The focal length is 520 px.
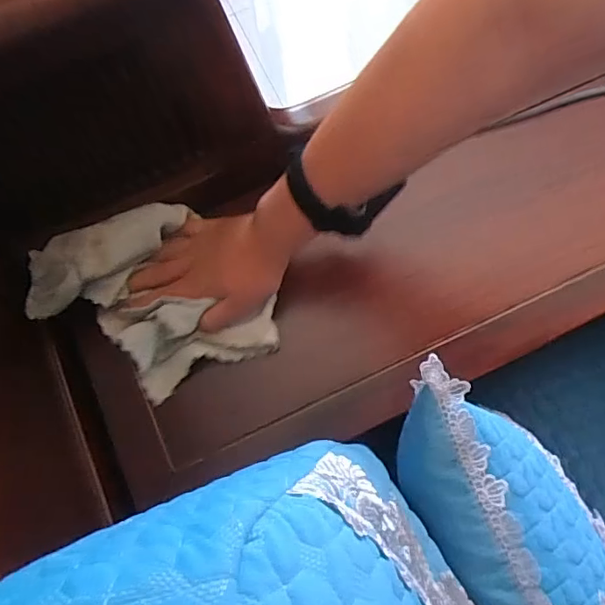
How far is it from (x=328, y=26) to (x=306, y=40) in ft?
0.35

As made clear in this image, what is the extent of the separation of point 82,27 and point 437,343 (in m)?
0.39

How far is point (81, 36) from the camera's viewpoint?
336mm

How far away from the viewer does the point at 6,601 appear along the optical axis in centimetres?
19.5

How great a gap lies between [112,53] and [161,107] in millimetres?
71

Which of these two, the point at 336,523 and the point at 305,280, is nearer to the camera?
the point at 336,523

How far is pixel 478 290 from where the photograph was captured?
20.69 inches

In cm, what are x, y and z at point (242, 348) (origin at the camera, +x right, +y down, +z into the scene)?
(-5.8, 4.5, 50.4)

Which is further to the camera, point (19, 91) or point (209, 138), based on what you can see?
point (209, 138)

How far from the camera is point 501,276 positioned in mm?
527

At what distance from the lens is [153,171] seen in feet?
1.64

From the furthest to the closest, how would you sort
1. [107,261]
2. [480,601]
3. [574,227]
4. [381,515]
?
[574,227] > [107,261] > [480,601] > [381,515]

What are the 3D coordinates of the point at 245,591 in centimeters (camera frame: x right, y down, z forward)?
(-2.0, 10.2, 18.3)

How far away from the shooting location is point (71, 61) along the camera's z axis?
0.35 meters

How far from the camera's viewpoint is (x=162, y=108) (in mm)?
429

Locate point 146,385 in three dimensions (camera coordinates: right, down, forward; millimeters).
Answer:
(-150, 80, 501)

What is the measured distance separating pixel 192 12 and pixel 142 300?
0.27 metres

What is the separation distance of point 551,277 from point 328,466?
0.36 metres

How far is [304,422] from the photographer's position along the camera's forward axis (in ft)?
1.62

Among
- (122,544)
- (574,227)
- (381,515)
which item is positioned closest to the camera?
(122,544)

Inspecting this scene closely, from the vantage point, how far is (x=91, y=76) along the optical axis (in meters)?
0.37

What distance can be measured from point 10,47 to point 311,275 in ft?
1.05

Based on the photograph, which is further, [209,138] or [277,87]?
[277,87]
